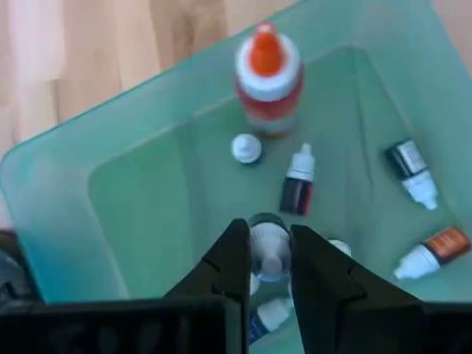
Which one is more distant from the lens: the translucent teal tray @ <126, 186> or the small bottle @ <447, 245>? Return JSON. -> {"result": "translucent teal tray"}
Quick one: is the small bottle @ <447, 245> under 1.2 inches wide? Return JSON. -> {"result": true}
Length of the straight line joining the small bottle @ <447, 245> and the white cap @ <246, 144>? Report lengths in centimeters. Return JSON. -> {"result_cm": 14.8}
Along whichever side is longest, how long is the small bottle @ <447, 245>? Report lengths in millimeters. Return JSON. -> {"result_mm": 51}
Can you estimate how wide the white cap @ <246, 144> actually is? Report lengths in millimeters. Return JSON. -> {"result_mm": 21}
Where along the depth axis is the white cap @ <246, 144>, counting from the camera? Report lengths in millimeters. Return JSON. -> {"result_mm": 228}
